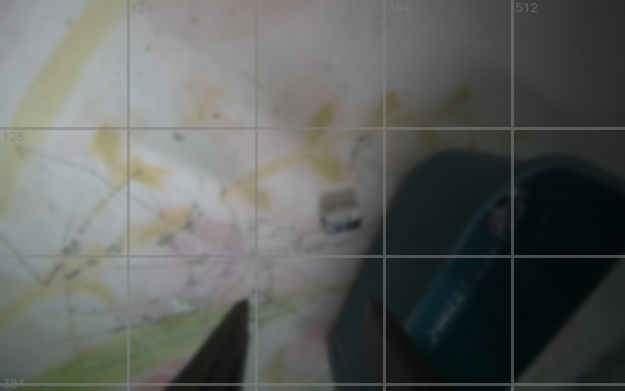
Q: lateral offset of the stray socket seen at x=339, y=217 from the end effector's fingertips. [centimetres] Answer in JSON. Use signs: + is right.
{"right_cm": 2.3}
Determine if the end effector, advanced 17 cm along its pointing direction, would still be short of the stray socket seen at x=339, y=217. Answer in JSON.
{"estimate": false}
